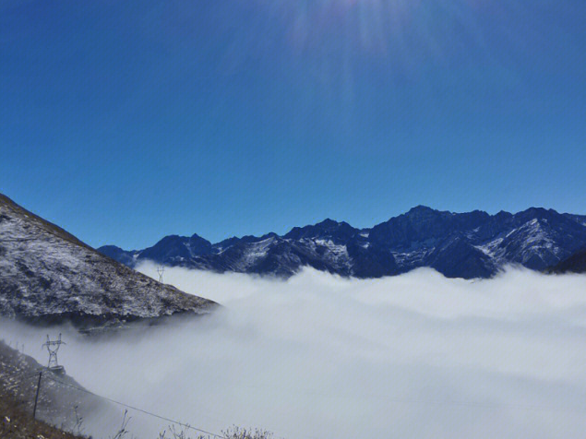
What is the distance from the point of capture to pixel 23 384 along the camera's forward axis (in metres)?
54.4

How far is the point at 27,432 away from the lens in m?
29.3

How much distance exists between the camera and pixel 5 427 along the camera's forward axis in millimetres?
27563

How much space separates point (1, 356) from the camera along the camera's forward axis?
181 ft

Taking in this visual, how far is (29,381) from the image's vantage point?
184 ft

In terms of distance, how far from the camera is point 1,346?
2262 inches

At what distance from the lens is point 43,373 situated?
60.9 meters

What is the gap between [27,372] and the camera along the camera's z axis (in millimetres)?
57468
